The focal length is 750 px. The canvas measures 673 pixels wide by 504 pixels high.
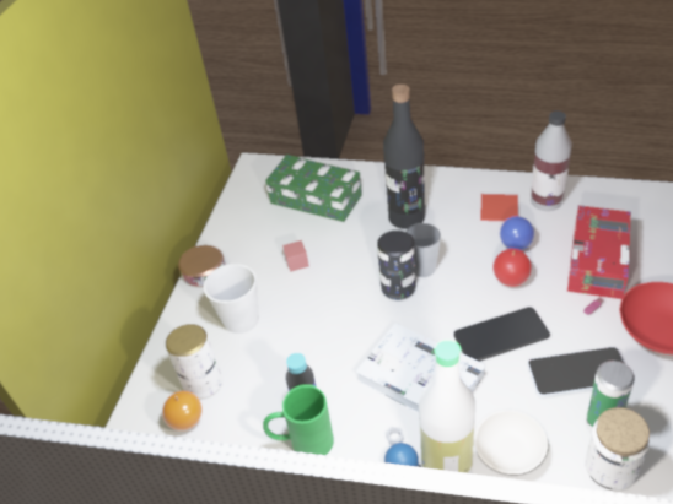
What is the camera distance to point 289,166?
1.563m

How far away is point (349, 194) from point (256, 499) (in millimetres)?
853

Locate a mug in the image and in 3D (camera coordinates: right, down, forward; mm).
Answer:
(308, 432), at (-40, 263, 1089)

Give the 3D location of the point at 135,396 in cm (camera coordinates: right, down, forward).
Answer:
(-33.2, 24.1, 126.9)

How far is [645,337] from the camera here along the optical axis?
1.233 m

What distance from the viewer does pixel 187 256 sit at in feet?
4.739

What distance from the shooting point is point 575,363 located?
120.7 centimetres

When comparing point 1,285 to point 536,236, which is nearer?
point 1,285

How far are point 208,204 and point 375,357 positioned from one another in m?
0.617

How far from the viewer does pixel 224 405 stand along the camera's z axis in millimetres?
1237

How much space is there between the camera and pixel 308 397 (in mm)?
1137

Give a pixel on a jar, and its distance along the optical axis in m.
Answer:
(617, 449), 0.982 m

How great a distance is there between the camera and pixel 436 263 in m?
1.383

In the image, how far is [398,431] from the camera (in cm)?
115.1

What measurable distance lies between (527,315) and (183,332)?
1.911ft

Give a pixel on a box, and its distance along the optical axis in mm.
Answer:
[315,188], 1504 mm

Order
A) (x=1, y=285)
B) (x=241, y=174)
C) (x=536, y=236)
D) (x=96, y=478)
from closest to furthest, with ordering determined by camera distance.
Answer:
(x=96, y=478) < (x=1, y=285) < (x=536, y=236) < (x=241, y=174)

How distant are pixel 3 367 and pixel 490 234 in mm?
876

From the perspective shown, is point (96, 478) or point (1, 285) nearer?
point (96, 478)

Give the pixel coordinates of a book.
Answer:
(409, 367)

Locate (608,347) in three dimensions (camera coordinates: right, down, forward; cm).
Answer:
(45.7, 16.1, 122.2)
